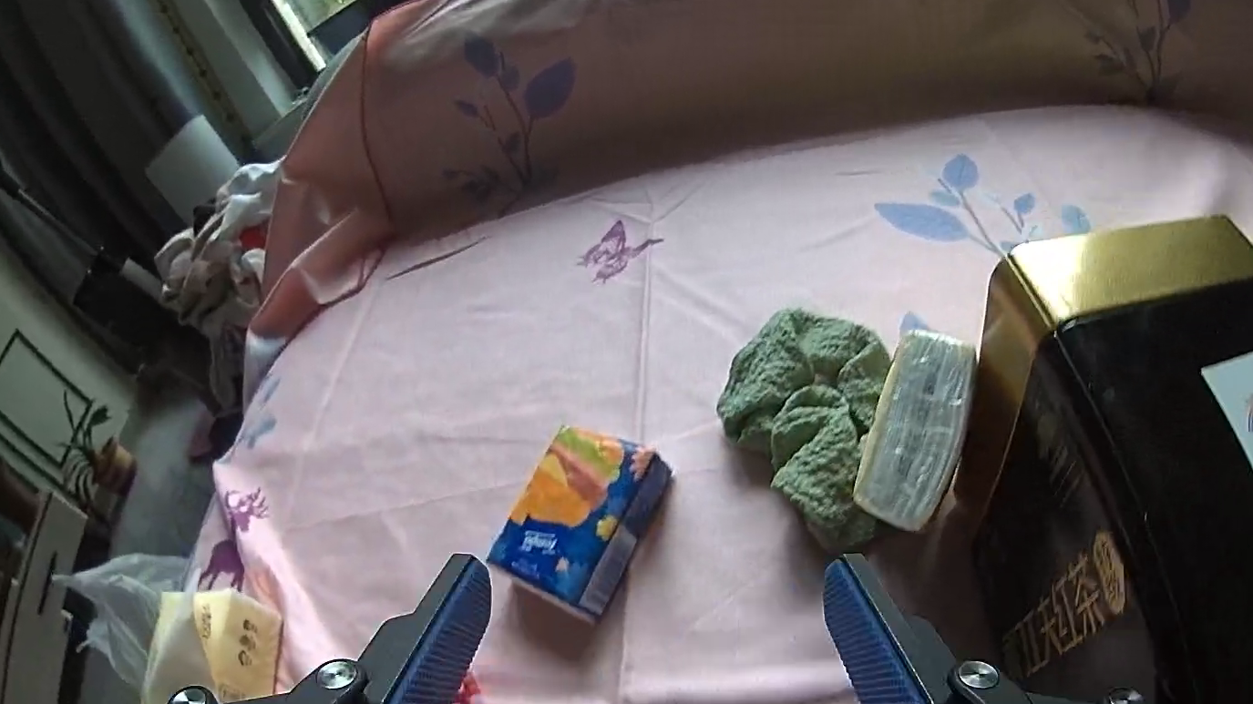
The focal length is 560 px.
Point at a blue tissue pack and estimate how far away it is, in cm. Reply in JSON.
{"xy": [582, 519], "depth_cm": 22.2}
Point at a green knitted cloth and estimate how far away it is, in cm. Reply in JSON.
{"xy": [802, 418], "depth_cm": 21.6}
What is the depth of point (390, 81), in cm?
42.8
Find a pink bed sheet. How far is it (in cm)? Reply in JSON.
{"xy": [755, 701], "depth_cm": 18.4}
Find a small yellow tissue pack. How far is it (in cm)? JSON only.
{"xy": [916, 428], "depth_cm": 14.0}
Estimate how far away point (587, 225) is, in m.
0.391
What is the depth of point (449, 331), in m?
0.370
